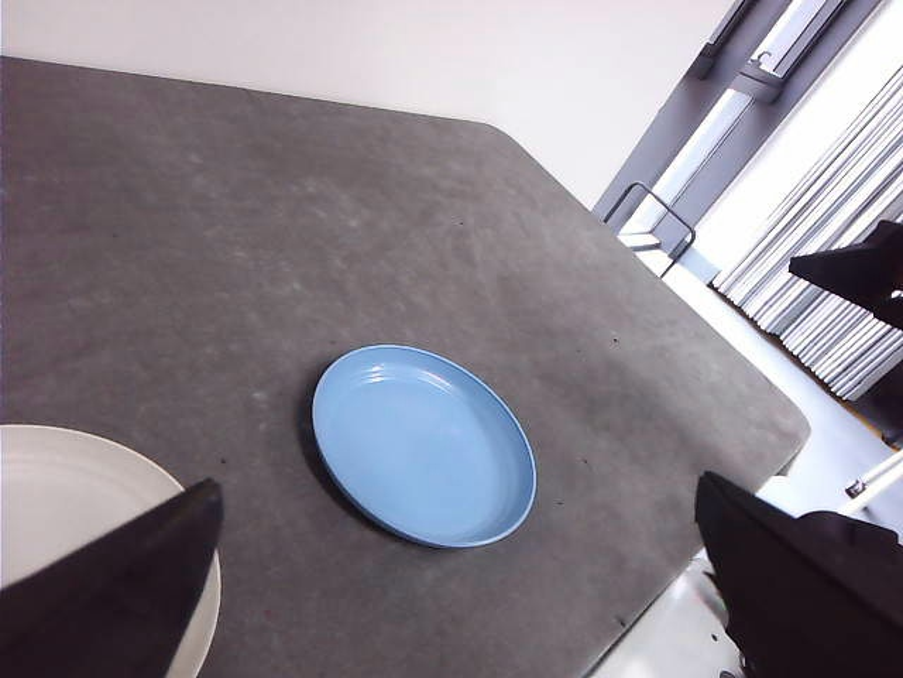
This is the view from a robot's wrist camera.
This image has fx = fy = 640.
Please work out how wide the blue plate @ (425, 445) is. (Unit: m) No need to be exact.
0.20 m
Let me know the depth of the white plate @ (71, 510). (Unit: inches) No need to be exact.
15 in
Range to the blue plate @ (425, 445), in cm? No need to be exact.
54 cm
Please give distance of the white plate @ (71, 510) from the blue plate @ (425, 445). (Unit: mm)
256 mm
